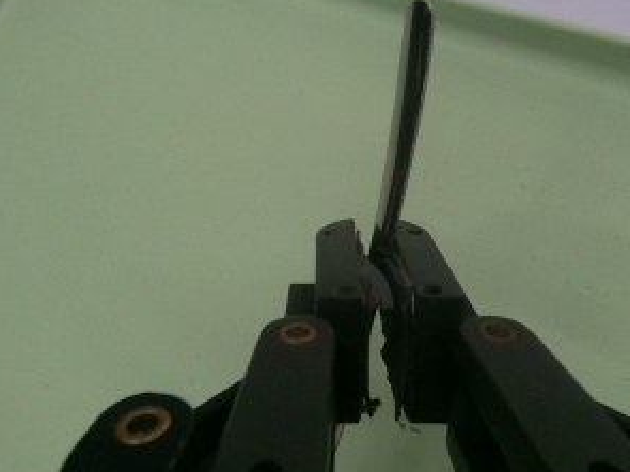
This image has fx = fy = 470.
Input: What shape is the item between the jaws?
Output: Long, thin and slightly curved
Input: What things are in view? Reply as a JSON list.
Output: ["black gripper", "thin dark shiny object", "pale green tray-like surface"]
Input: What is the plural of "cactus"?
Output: Cacti or cactuses
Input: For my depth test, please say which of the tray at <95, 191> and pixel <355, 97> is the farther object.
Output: The tray at <95, 191> is the farther one.
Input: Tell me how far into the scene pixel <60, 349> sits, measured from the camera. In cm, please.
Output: The camera is 19.3 cm from pixel <60, 349>.
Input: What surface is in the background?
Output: It is a smooth, pale green surface with a raised edge, like a tray.
